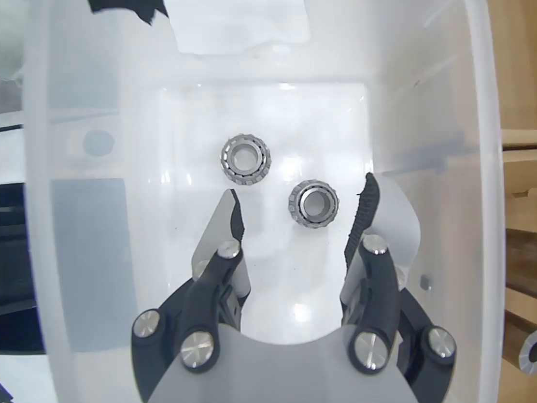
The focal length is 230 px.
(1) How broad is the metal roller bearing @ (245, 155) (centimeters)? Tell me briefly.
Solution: For the metal roller bearing @ (245, 155), the width is 3.5 centimeters.
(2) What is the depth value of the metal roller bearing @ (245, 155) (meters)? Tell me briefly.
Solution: In this image, the depth of the metal roller bearing @ (245, 155) is roughly 0.175 meters.
